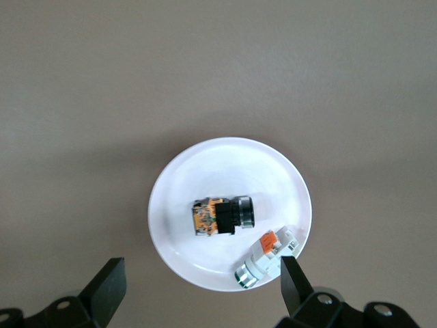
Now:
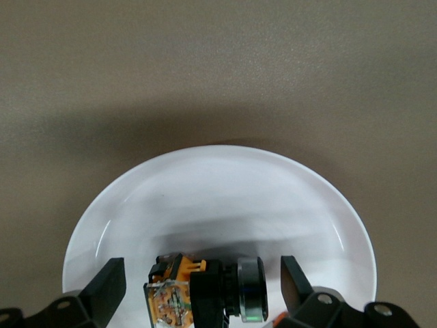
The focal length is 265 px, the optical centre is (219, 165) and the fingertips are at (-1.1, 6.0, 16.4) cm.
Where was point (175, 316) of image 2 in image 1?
[208, 225]
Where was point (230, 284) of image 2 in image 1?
[235, 208]
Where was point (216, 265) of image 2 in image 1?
[227, 200]
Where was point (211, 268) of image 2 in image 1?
[225, 201]
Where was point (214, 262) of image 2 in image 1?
[226, 199]
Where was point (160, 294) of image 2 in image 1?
[199, 214]
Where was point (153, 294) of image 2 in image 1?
[196, 213]
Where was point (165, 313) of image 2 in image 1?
[202, 224]
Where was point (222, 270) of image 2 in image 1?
[231, 203]
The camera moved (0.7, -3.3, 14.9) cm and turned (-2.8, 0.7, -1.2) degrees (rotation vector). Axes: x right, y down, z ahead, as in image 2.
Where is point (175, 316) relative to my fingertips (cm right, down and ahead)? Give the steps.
Match in image 1: (208, 225)
Lens distortion: small
With the camera's turn undone = (208, 225) rotated by (2.8, -0.7, 1.2) degrees = (204, 211)
Parallax in y = 211 − 316 = -105 px
Pixels from centre = 211 − 165 = 46 px
Depth = (focal length × move down − pixels from centre × move ahead) / parallax = (265 × (-3.3) − 46 × 14.9) / (-105) = (-874.5 − 685.4) / (-105) = -1559.9 / (-105) = 14.9 cm
Right of the camera = (x − centre x) × depth / focal length = (175 − 219) × 14.9 / 265 = -2.5 cm
Down from the camera = (y − centre y) × depth / focal length = (316 − 165) × 14.9 / 265 = 8.5 cm
From the fingertips = (right, down, depth) − fingertips = (-2.5, 8.5, 14.9) − (-1.1, 6.0, 16.4) = (-1.4, 2.5, -1.5) cm
Between the fingers? no
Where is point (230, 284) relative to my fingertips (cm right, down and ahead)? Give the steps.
Match in image 1: (235, 208)
Lens distortion: small
With the camera's turn undone = (235, 208) rotated by (2.8, -0.7, 1.2) degrees = (231, 195)
Parallax in y = 195 − 284 = -89 px
Pixels from centre = 195 − 165 = 30 px
Depth = (focal length × move down − pixels from centre × move ahead) / parallax = (265 × (-3.3) − 30 × 14.9) / (-89) = (-874.5 − 447) / (-89) = -1321.5 / (-89) = 14.8 cm
Right of the camera = (x − centre x) × depth / focal length = (230 − 219) × 14.8 / 265 = 0.6 cm
Down from the camera = (y − centre y) × depth / focal length = (284 − 165) × 14.8 / 265 = 6.6 cm
From the fingertips = (right, down, depth) − fingertips = (0.6, 6.6, 14.8) − (-1.1, 6.0, 16.4) = (1.7, 0.6, -1.6) cm
Between the fingers? yes
